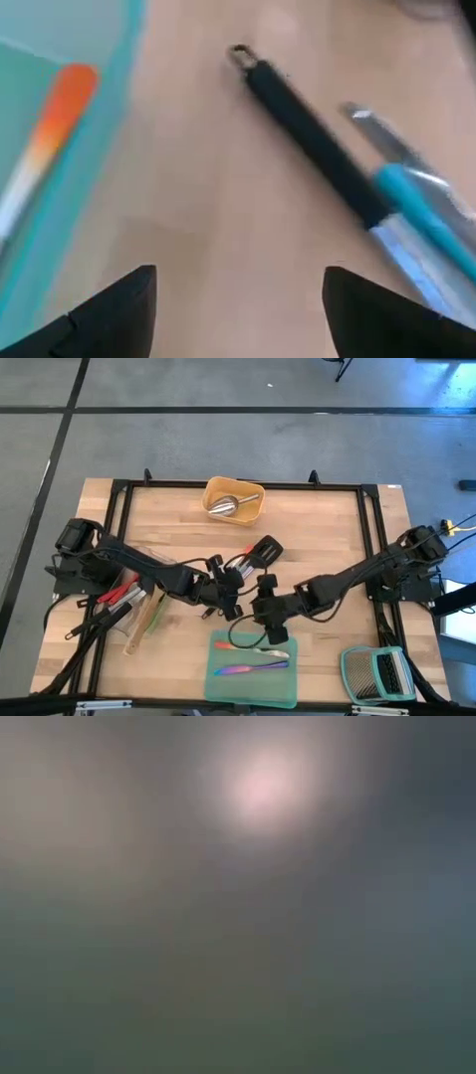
Does reaching the teal tray at (3, 157) mean moving the hand left or right? From what I can see, left.
What is the projected distance from the fingertips to the teal tray at (3, 157) along the approach direction (inches)? The teal tray at (3, 157): 3.7 inches.
Give the up/down error between the gripper's forward axis and the teal tray at (3, 157), measured in the wrist camera view. (Unit: inches) You need 0.6 inches up.
